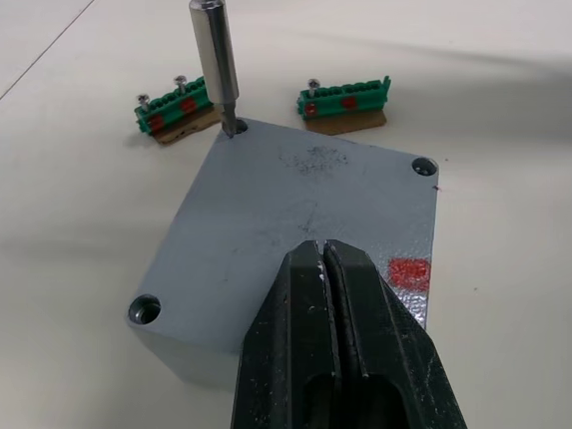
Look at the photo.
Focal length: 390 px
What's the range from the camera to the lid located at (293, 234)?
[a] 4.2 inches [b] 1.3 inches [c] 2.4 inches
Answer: a
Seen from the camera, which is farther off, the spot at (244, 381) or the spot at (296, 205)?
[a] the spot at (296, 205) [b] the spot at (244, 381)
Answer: a
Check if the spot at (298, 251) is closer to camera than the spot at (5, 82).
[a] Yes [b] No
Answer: a
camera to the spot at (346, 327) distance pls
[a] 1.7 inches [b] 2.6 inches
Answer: b
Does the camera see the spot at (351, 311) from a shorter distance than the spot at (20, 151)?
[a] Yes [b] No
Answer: a
